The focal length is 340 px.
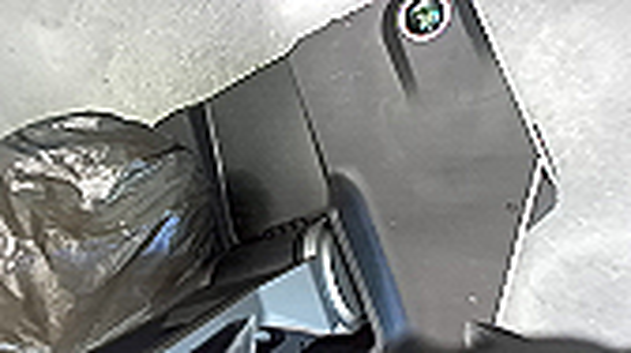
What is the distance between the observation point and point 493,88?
0.36 meters

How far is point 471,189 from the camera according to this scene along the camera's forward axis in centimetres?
36.8

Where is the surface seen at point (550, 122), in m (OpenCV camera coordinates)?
(0.407, -0.094, 0.585)

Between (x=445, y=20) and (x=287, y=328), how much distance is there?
1.191ft

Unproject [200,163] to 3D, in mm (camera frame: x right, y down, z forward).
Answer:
(-177, -20, 529)

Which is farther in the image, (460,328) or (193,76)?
(193,76)

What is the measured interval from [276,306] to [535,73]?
57.5 cm

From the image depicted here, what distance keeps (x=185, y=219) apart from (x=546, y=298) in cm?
64.9

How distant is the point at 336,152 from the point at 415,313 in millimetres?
210

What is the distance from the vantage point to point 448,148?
0.38 m

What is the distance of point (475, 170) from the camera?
14.45 inches

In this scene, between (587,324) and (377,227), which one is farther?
(587,324)

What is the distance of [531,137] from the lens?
0.34m

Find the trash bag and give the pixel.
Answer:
[95,227]

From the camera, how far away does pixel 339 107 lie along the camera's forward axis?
424mm

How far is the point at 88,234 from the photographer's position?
32.3 centimetres

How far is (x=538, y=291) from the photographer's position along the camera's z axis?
2.064 ft

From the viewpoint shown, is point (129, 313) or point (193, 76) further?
point (193, 76)
